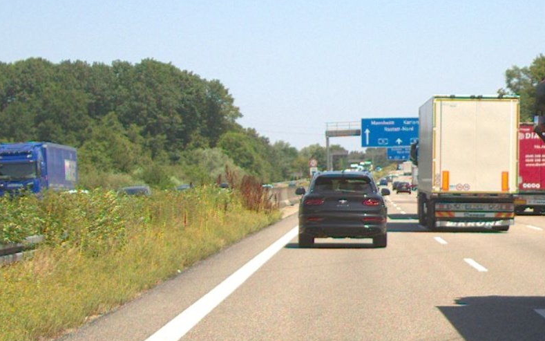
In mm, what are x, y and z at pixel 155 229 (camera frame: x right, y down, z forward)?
(-2015, 1022, 41151)

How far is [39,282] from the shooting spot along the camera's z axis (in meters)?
27.2

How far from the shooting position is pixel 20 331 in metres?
21.8

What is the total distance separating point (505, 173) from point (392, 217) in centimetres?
1818

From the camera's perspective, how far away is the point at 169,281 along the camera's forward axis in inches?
1321

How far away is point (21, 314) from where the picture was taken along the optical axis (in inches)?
883

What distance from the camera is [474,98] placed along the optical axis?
6867 centimetres

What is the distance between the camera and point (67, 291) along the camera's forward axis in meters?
26.6

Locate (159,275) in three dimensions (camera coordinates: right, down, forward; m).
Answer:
(-1.57, 1.45, 33.09)

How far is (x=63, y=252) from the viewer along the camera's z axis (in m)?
32.2

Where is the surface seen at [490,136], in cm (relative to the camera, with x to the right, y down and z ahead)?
(633, -97, 6854)

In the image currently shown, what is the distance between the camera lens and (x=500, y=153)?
6854 centimetres

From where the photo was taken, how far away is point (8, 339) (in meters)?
20.1
